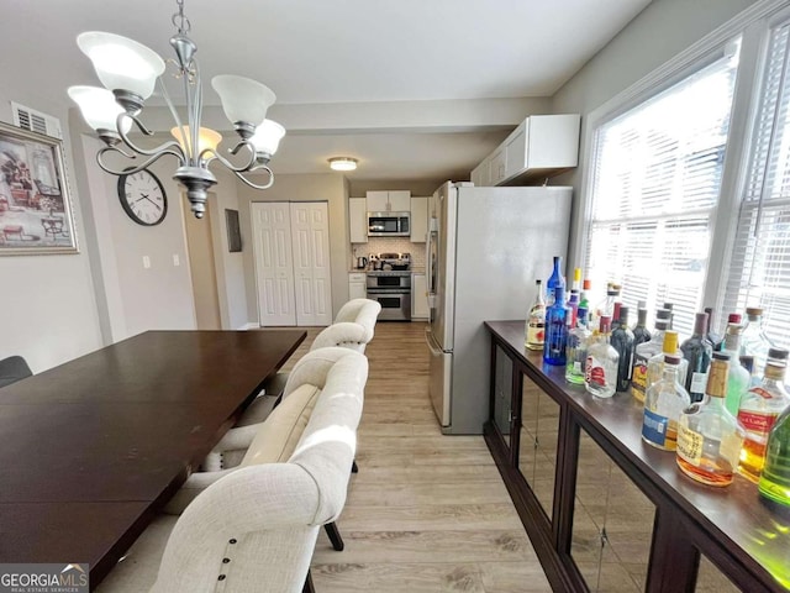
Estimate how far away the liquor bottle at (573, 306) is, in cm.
144.0
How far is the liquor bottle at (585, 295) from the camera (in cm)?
145.9
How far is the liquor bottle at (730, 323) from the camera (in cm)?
86.7
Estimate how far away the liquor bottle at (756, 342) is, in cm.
94.6
